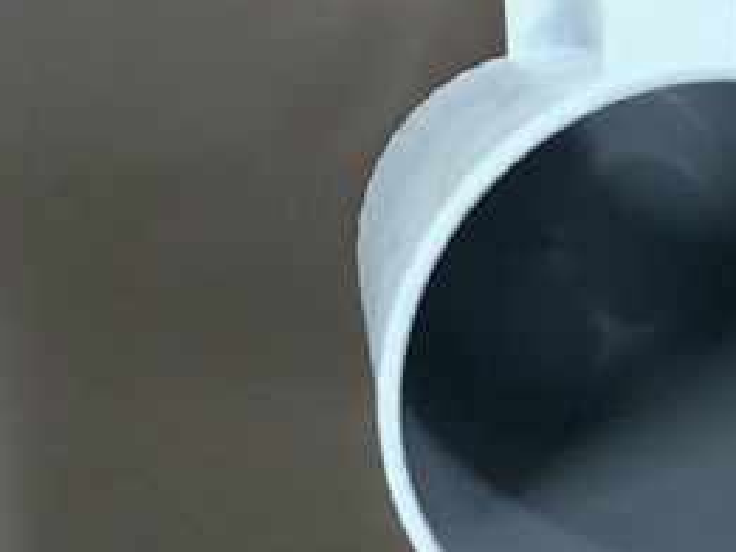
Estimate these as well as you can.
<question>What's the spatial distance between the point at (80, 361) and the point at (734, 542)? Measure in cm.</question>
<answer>Approx. 12.7 cm</answer>
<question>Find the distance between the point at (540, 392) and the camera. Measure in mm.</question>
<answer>Approx. 255 mm</answer>
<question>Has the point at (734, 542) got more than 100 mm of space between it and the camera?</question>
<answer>Yes</answer>
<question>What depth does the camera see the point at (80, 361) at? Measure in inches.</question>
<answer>Approx. 10.3 in</answer>
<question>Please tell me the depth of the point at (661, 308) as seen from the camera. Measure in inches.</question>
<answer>Approx. 10.1 in</answer>
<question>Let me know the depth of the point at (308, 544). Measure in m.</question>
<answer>Approx. 0.273 m</answer>
